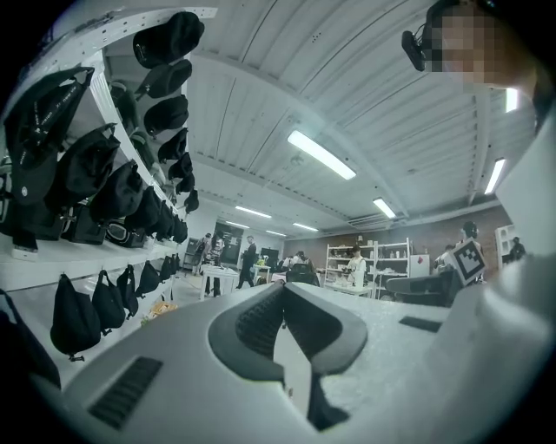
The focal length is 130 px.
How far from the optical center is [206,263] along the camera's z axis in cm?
254.9

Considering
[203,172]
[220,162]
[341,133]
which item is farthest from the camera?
[203,172]

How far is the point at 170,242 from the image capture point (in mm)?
1182

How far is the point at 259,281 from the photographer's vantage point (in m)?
4.245

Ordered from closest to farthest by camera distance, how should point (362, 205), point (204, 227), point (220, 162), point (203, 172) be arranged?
point (220, 162)
point (203, 172)
point (362, 205)
point (204, 227)

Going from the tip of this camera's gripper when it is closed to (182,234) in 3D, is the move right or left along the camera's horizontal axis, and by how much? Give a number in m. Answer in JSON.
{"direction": "left", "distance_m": 1.111}

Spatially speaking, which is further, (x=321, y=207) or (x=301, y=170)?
(x=321, y=207)

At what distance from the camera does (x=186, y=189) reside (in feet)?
3.400

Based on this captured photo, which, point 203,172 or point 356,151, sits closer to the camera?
point 356,151

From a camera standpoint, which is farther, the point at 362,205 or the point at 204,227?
the point at 204,227

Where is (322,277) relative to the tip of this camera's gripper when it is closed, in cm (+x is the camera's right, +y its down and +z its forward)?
(167.3, 220.2, 456.1)

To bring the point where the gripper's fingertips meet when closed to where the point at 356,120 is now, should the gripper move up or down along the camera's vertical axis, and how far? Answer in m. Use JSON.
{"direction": "up", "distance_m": 1.308}

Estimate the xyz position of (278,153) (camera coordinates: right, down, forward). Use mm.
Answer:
(-12, -1154, 2145)

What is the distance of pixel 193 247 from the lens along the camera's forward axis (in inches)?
167.31

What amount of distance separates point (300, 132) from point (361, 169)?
4.918 ft

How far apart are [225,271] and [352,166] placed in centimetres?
300.3

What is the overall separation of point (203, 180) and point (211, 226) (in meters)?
1.897

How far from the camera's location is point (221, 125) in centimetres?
164.9

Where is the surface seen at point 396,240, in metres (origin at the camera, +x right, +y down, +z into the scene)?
(3.527, 0.632, 3.136)

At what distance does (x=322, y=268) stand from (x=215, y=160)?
16.042ft

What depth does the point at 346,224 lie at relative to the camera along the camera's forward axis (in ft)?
15.178

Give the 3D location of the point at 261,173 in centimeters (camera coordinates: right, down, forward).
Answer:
(-40.1, -102.1, 279.7)

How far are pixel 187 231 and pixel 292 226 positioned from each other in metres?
4.135

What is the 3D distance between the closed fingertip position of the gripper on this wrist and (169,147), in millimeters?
839

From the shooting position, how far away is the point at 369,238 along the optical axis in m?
3.905

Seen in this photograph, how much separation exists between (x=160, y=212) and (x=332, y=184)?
9.653 feet

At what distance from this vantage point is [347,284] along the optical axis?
2209mm
